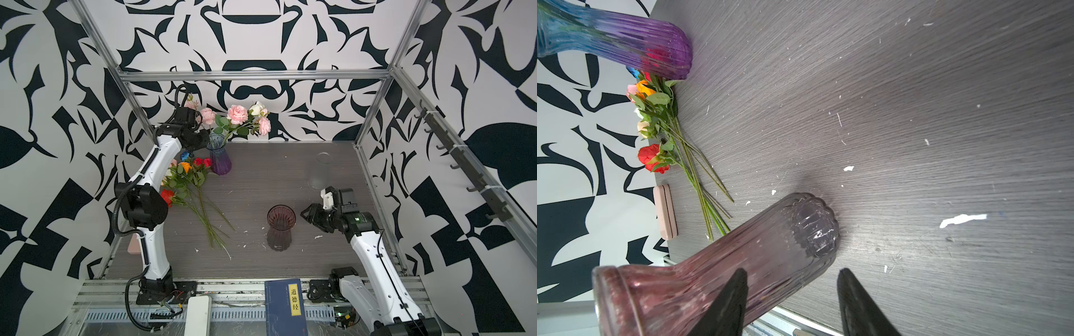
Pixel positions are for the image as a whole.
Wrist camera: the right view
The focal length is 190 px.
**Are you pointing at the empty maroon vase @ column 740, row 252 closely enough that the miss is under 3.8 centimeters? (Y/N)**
N

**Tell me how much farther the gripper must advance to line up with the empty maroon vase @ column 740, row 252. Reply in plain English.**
6.2 centimeters.

